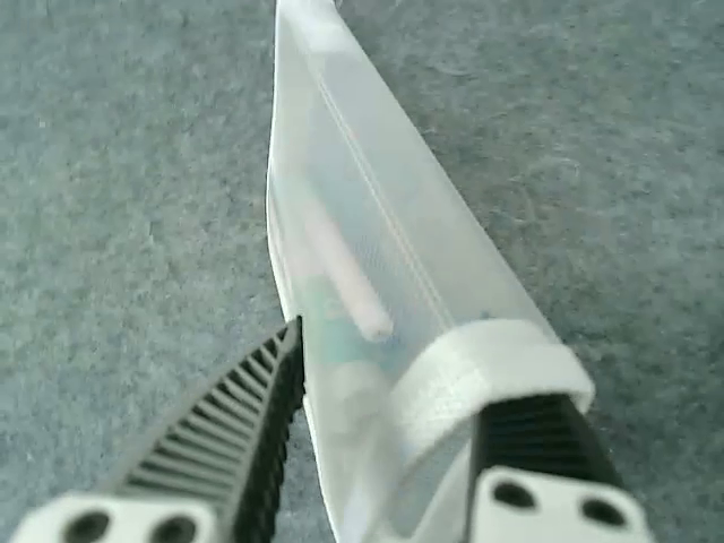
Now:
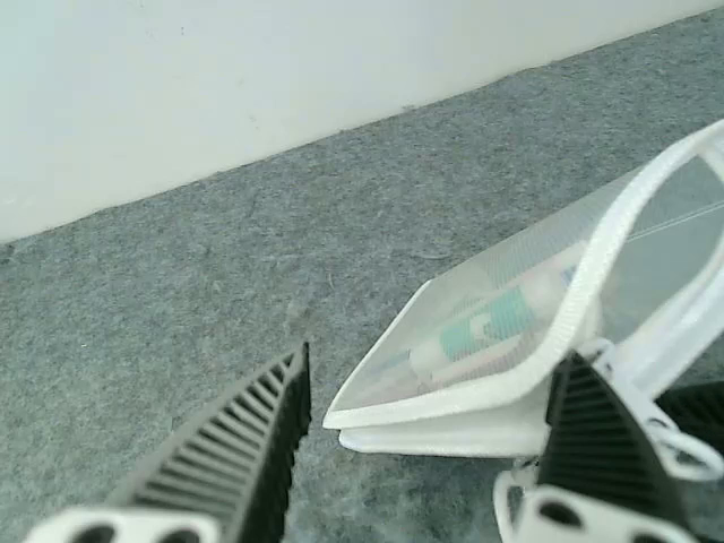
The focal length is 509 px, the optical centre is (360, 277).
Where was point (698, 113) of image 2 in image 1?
out of view
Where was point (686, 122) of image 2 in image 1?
out of view
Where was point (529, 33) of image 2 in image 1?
out of view
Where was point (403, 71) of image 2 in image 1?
out of view
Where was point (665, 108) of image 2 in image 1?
out of view
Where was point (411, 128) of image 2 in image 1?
out of view
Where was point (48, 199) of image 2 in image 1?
out of view
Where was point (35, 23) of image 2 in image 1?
out of view
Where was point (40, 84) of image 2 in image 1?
out of view
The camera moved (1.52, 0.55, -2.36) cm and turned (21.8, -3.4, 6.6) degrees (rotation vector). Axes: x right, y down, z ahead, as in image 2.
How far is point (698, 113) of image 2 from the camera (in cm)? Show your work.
Same point in image 1: out of view, so can't triangulate
Depth by eye ~ 37.1 cm
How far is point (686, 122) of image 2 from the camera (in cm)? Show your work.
Same point in image 1: out of view, so can't triangulate
Depth by eye ~ 36.9 cm
